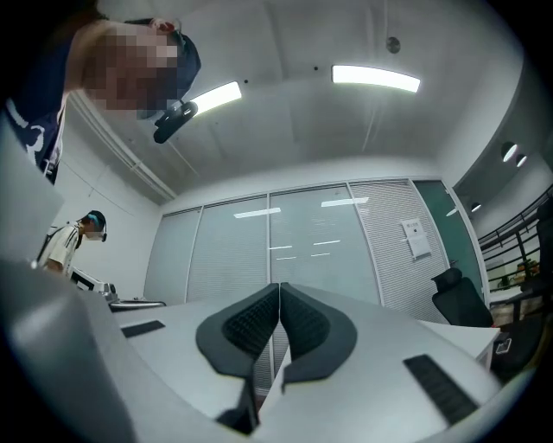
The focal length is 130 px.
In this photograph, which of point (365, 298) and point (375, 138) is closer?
point (365, 298)

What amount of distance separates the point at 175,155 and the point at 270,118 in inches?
77.47

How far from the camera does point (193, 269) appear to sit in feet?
4.65

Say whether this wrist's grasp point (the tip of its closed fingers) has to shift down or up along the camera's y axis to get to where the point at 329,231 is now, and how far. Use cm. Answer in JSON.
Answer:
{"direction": "down", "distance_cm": 6.8}

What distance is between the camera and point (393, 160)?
66.87 inches

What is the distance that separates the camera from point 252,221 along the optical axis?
1.59 meters

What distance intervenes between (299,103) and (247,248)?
91.40 inches

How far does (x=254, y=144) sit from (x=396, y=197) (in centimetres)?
247.3

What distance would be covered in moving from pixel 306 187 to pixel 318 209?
1.173 feet

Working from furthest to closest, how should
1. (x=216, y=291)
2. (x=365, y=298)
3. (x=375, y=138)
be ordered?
(x=375, y=138) > (x=216, y=291) > (x=365, y=298)

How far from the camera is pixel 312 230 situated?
142.1cm

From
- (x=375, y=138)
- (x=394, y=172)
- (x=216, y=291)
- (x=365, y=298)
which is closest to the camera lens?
(x=365, y=298)

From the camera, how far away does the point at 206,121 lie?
1.78m

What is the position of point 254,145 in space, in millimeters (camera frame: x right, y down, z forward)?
(-477, -1411, 2256)

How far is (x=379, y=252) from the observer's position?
3.840 ft

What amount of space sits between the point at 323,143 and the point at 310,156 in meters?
0.48

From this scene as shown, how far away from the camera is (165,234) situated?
1757 mm

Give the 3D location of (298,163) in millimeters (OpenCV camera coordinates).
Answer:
(297, -902, 1951)

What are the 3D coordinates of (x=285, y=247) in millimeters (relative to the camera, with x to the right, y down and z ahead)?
(64, 287, 1388)

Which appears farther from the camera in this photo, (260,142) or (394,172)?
(260,142)

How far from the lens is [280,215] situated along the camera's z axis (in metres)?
1.58

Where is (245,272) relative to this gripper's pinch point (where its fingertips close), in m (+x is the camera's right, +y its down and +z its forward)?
(-0.356, 0.501, 1.218)

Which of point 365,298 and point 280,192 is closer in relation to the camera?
point 365,298

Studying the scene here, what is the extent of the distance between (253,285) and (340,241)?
101.9 cm

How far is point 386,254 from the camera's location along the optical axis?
114.0 cm

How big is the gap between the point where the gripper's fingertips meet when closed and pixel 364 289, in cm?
139.6

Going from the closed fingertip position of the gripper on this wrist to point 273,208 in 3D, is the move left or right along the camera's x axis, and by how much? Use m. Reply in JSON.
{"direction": "left", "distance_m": 0.071}
